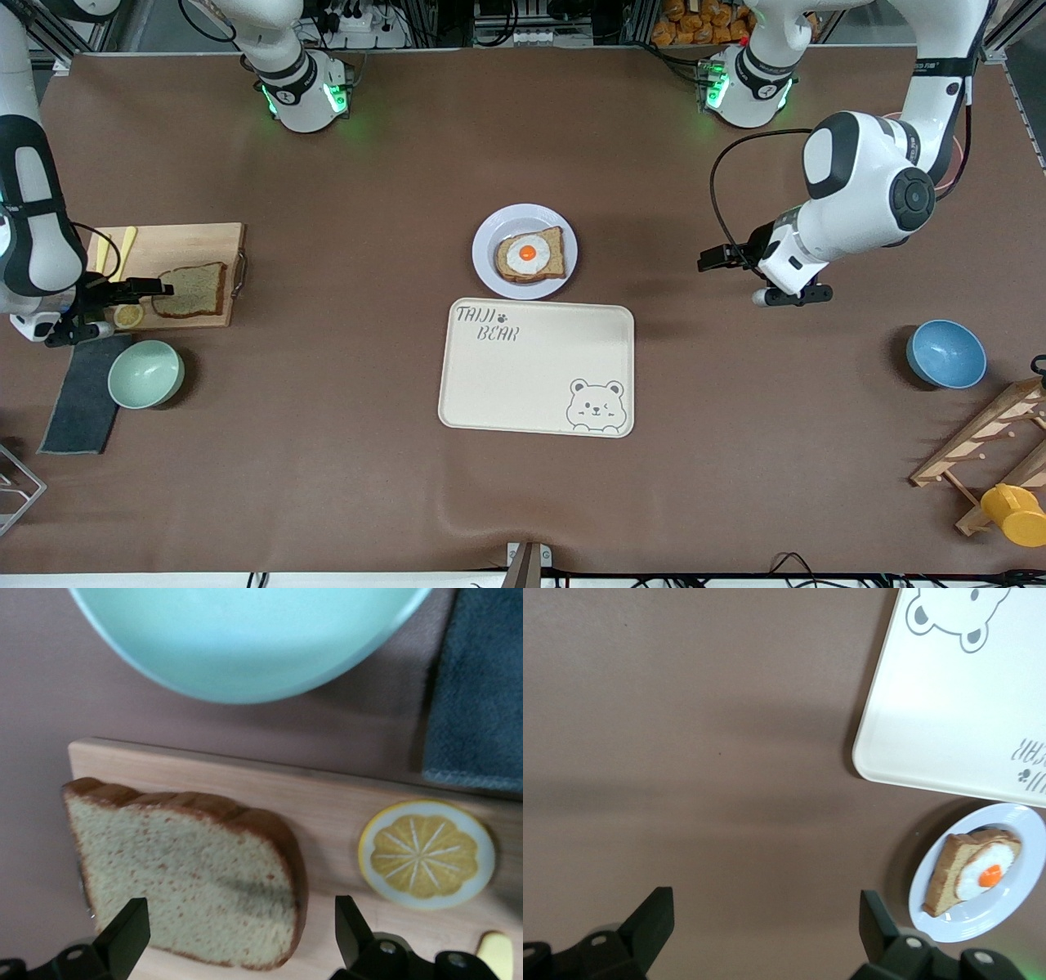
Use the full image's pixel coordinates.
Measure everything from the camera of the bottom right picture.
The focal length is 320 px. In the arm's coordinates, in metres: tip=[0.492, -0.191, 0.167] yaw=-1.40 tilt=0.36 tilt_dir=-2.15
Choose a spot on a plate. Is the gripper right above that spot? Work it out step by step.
Plate: pixel (948, 914)
Going straight down, the gripper lands at: (732, 796)
Error right in the image ≈ 0.287 m
Error up in the image ≈ -0.206 m
Image right, in the arm's axes = (cos(yaw), sin(yaw)) = (cos(-1.40), sin(-1.40)) = (0.170, -0.985)
Image up, in the arm's axes = (-sin(yaw), cos(yaw)) = (0.985, 0.170)
Move = error right × image right + error up × image up = 0.287 × (0.170, -0.985) + (-0.206) × (0.985, 0.170) = (-0.154, -0.318) m
New position = tip + move = (0.492, -0.191) + (-0.154, -0.318) = (0.338, -0.509) m
Distance to move = √((-0.154)² + (-0.318)²) = 0.353 m
Lined up (within 0.02 m)? 0.353 ≥ 0.02, so no
